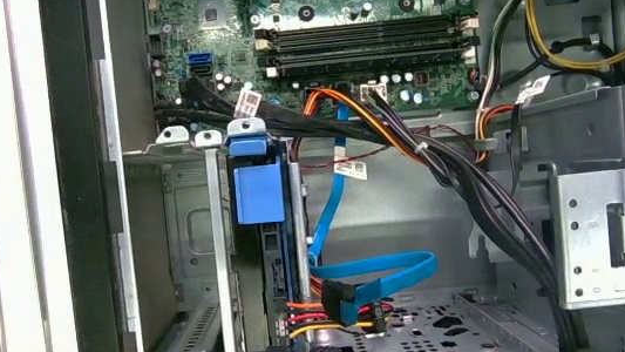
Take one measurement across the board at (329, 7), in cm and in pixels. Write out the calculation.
Physical size ≈ 24.4 cm
Edge pixels: (147, 7), (474, 7)
Size in pixels = 474 - 147 = 327 px
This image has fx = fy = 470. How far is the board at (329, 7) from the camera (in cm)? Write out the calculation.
Depth = focal length × physical size / size in pixels = 470 × 24.4 / 327 = 35.1 cm
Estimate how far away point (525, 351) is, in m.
0.249
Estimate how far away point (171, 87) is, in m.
0.351
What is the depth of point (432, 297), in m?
0.369
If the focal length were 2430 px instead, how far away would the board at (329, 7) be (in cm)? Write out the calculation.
Depth = focal length × physical size / size in pixels = 2430 × 24.4 / 327 = 181.3 cm
